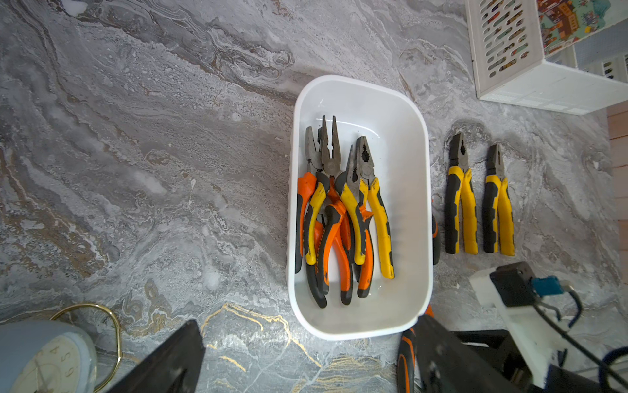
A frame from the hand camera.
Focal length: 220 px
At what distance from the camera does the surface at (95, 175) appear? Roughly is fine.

About 8 in

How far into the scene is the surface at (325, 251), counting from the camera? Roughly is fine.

About 9 in

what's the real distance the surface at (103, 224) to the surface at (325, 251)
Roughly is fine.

About 9 in

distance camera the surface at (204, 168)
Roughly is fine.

About 10 in

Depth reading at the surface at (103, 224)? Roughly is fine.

About 8 in

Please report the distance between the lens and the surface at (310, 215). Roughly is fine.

About 9 in

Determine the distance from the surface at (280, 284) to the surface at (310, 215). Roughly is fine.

About 3 in

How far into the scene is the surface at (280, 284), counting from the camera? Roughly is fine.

About 10 in

